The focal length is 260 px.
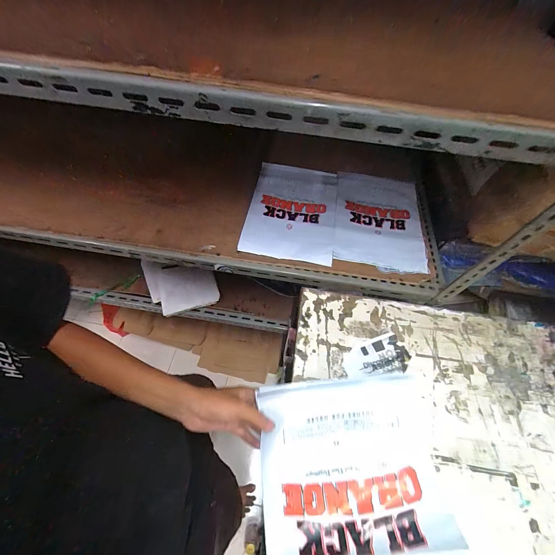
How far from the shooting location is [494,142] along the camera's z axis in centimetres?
34.3

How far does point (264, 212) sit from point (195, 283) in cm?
46.9

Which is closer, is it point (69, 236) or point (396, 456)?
point (396, 456)

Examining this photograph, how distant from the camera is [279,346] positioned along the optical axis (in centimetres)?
141.8

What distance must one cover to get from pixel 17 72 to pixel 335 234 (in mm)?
672

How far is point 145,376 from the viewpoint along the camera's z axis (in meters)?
0.373

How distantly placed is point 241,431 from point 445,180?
773mm

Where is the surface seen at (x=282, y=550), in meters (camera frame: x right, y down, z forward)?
(0.006, 0.364, 0.347)

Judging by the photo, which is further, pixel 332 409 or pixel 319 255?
pixel 319 255

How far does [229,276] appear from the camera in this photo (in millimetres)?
1043

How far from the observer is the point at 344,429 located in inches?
15.80

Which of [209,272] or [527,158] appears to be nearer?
[527,158]

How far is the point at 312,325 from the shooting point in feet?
2.084

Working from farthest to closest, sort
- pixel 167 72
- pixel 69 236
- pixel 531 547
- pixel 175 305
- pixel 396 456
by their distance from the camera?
pixel 175 305
pixel 69 236
pixel 531 547
pixel 396 456
pixel 167 72

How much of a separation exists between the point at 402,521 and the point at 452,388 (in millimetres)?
332

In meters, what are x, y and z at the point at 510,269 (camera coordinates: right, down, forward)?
(0.794, -0.027, 0.887)

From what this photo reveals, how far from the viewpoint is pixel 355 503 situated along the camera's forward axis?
370 millimetres

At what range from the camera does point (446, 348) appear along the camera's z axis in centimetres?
62.7

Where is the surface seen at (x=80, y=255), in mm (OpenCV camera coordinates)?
(-801, -88, 1055)

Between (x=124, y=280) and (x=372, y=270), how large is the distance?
96.9cm

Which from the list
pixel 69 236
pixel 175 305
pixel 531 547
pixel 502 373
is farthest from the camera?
pixel 175 305

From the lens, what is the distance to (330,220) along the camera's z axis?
2.492 feet

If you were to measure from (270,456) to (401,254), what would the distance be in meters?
0.573
